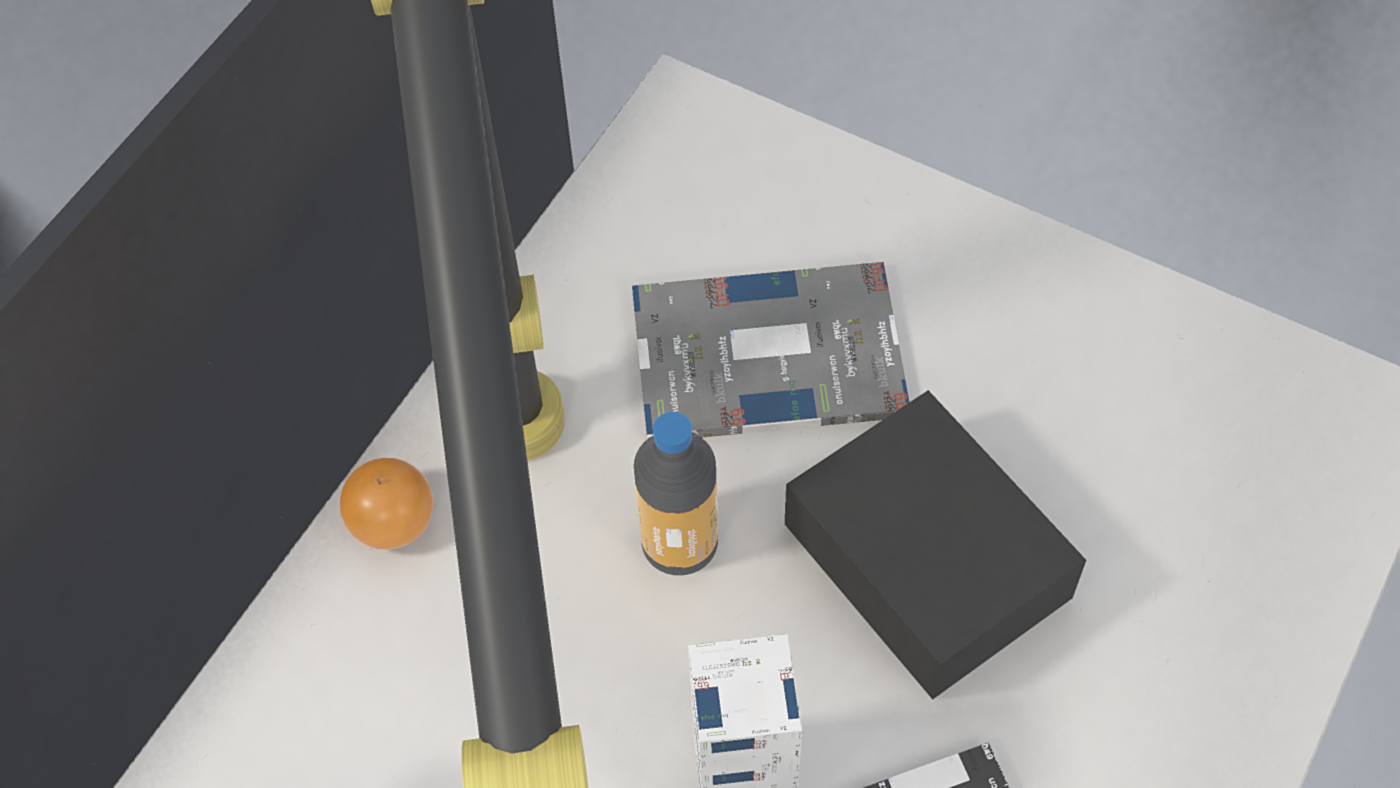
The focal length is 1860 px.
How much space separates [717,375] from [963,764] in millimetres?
413

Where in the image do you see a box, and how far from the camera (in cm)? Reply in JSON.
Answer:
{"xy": [932, 542], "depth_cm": 151.4}

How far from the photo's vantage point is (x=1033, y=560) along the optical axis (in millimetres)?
1504

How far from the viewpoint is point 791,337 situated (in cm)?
169.2

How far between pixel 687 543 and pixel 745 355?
0.22 m

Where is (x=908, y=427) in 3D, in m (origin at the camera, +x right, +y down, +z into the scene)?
(0.176, 0.028, 1.570)

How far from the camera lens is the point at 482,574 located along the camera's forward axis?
1063mm

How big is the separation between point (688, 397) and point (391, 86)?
39.6 centimetres

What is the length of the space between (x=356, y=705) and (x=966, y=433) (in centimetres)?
55.4

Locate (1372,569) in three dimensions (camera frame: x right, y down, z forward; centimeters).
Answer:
(56.9, 14.8, 157.7)

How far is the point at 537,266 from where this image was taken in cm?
175.4

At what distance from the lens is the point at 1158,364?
1685 millimetres

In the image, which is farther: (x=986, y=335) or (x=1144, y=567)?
(x=986, y=335)

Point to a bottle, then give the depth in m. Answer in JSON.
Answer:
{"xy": [676, 497], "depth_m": 1.468}

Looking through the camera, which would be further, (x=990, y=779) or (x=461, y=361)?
(x=990, y=779)

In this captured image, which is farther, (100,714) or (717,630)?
(100,714)

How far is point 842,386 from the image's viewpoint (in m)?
1.67

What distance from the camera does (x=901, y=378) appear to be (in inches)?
65.67

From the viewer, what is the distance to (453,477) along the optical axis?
1.08m
